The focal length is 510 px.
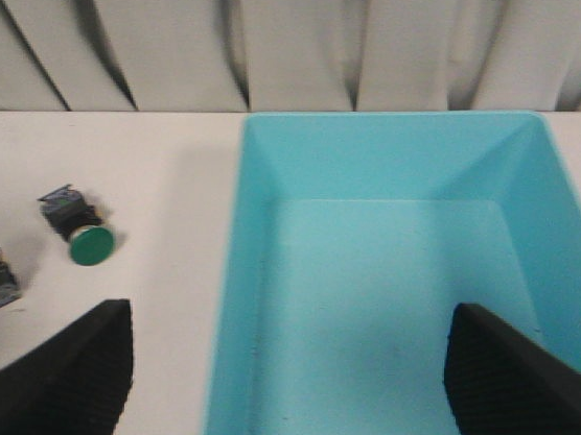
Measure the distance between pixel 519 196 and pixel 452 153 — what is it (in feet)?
0.215

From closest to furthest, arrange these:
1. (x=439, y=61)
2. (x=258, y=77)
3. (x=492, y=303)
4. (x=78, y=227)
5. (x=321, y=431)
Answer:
(x=321, y=431), (x=492, y=303), (x=78, y=227), (x=439, y=61), (x=258, y=77)

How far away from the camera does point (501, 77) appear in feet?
1.692

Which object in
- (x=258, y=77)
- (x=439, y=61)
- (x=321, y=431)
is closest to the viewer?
(x=321, y=431)

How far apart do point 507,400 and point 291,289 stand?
345mm

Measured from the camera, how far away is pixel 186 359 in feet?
1.311

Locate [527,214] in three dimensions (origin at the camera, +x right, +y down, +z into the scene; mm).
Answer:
(191, -3, 419)

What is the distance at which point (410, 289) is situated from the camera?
42.7 cm

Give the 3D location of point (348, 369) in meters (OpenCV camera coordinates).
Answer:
(0.044, 0.115, 0.389)

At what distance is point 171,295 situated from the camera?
1.430ft

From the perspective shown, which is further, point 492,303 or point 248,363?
point 492,303

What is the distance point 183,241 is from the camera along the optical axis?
18.56 inches

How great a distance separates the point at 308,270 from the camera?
0.441 metres

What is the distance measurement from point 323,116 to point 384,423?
0.233 m

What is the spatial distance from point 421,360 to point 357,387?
0.054 m

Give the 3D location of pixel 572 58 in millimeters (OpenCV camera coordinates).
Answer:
(265, -150, 488)

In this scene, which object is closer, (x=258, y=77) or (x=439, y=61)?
(x=439, y=61)

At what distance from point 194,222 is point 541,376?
0.423m

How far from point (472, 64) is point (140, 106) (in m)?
0.359

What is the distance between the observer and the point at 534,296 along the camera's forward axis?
406 millimetres

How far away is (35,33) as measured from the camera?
0.492m

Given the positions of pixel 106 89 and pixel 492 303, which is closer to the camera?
pixel 492 303

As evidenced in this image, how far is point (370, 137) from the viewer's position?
1.391ft
